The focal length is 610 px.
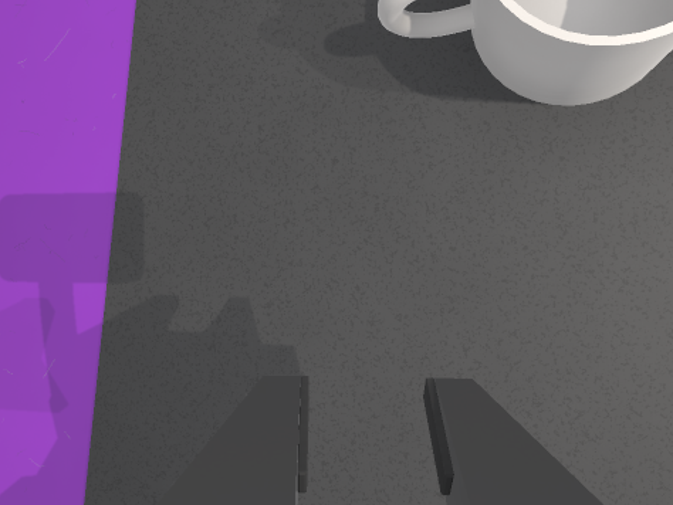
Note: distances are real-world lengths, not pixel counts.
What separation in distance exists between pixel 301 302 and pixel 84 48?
180mm

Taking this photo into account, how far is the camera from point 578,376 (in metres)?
0.265

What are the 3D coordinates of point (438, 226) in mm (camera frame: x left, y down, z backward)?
(-46, -12, -277)

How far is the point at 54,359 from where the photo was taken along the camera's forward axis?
1.049 feet

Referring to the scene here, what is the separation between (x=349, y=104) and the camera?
28.5 cm

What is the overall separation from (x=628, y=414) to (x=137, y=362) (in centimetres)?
22.8

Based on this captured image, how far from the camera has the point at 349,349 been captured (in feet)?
0.936

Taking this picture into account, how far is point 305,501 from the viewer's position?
0.951 ft

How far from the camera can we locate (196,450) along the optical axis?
30.1 cm

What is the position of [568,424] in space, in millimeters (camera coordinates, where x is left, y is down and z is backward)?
(-99, 73, -266)

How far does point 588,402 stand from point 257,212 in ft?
0.557

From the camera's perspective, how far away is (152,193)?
0.306 meters

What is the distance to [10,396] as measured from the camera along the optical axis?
0.325 meters

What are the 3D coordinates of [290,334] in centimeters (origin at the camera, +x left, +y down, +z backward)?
(2.2, 3.9, -29.1)

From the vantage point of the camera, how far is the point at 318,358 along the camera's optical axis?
0.288 meters
